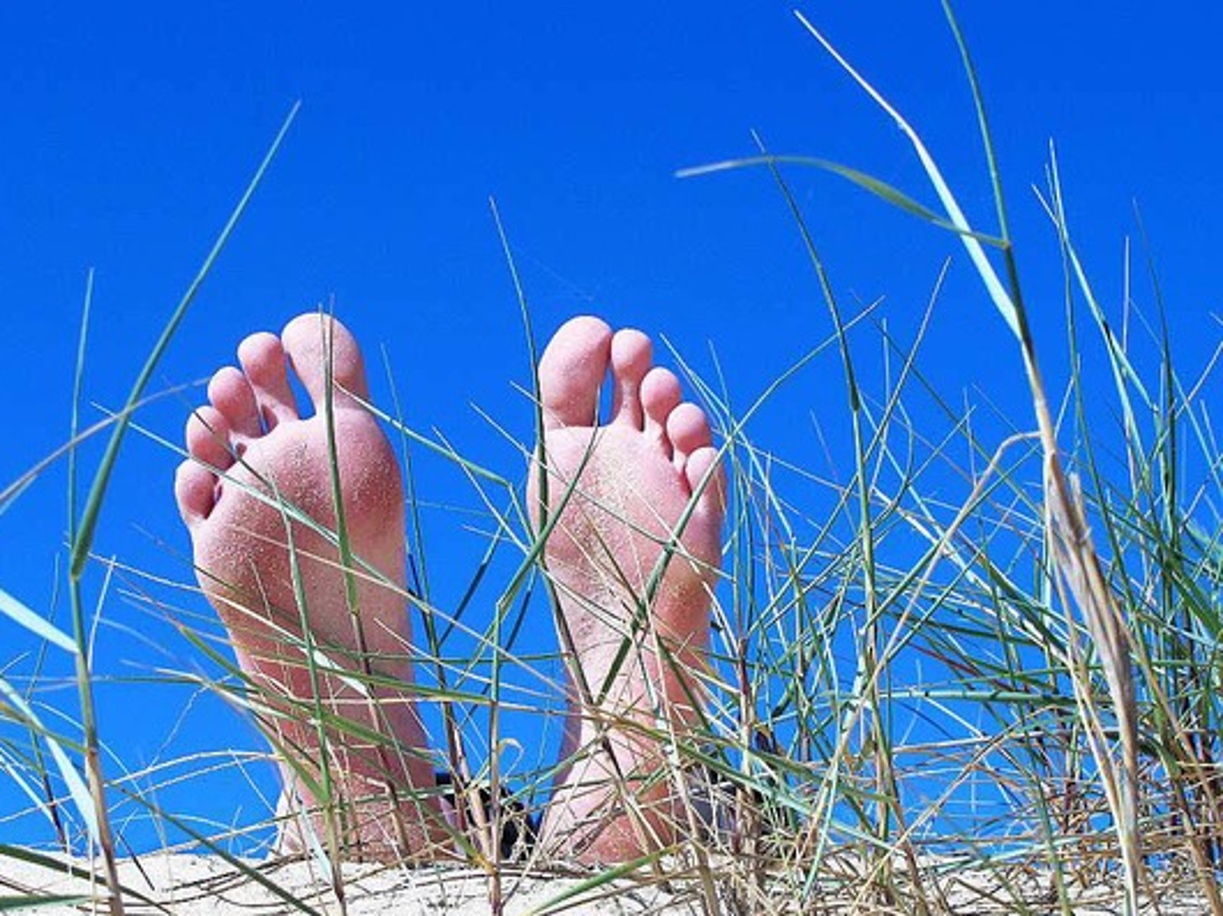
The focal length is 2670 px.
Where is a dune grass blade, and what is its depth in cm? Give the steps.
Location: (153, 361)
Endpoints: (70, 568), (296, 102)
Size in pixels = sqrt((296 - 70)^2 + (568 - 102)^2) = 518 px
Real size ≈ 19.0 cm
Depth = focal length * real size / size in pixels = 2670 * 19.0 / 518 = 97.9 cm
